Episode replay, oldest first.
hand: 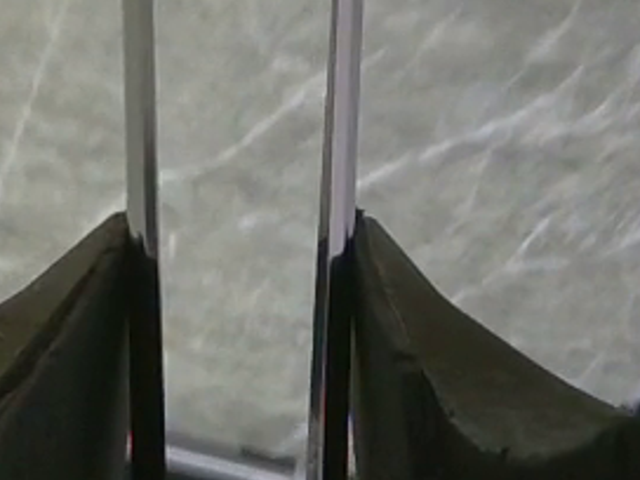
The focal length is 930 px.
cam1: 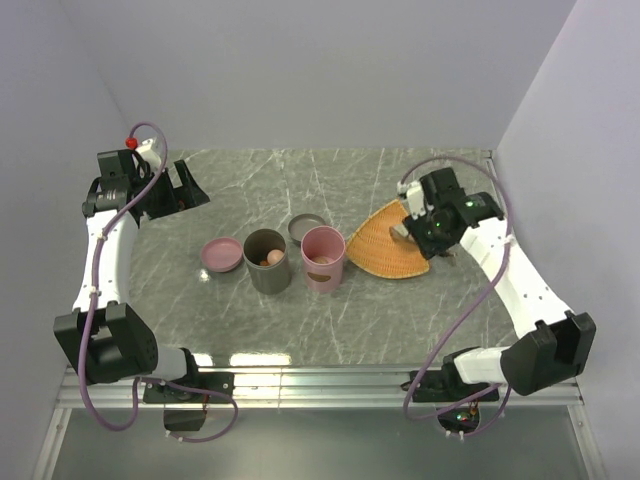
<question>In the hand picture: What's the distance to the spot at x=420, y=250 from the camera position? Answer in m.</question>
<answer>0.379</answer>
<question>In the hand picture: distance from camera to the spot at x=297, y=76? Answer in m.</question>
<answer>0.319</answer>
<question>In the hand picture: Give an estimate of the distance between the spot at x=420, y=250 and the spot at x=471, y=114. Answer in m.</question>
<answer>0.063</answer>
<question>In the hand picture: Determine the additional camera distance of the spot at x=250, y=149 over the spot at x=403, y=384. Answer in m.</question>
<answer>0.248</answer>
